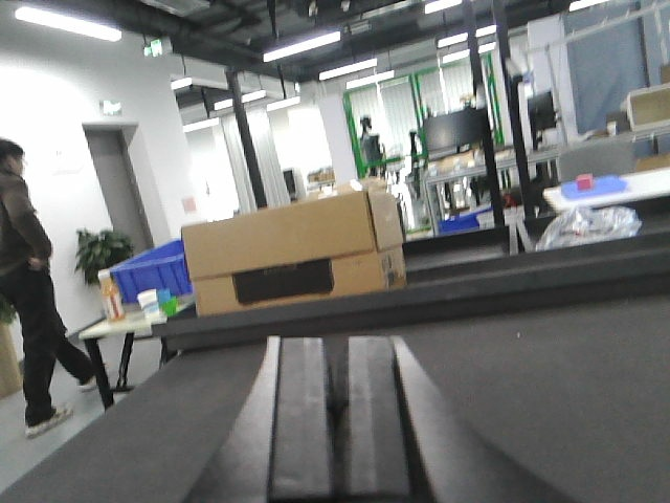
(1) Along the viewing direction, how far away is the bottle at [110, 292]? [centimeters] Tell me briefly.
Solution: The bottle at [110, 292] sits 186.9 cm from the camera.
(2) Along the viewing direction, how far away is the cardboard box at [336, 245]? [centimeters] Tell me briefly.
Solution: The cardboard box at [336, 245] sits 112.3 cm from the camera.
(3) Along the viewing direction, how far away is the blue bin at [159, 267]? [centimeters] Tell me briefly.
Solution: The blue bin at [159, 267] sits 189.0 cm from the camera.
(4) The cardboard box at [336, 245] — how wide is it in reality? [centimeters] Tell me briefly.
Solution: The estimated width of the cardboard box at [336, 245] is 21.5 cm.
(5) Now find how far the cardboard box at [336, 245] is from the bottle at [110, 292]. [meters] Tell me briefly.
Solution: The distance separating the bottle at [110, 292] and the cardboard box at [336, 245] is roughly 1.116 m.
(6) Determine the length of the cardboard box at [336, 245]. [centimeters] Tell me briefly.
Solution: The maximum extent of the cardboard box at [336, 245] is roughly 50.5 cm.
